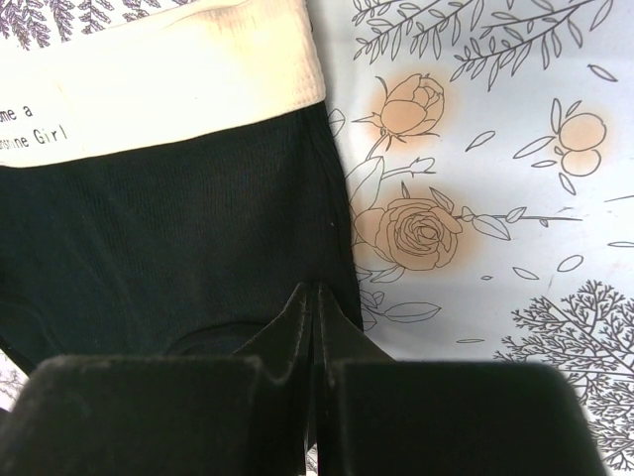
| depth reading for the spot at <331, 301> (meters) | 0.121 |
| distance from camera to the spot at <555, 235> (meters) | 0.111 |
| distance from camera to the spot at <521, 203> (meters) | 0.112 |
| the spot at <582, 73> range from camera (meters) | 0.094 |
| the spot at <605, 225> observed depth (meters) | 0.105 |
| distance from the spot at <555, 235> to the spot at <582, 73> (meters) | 0.043 |
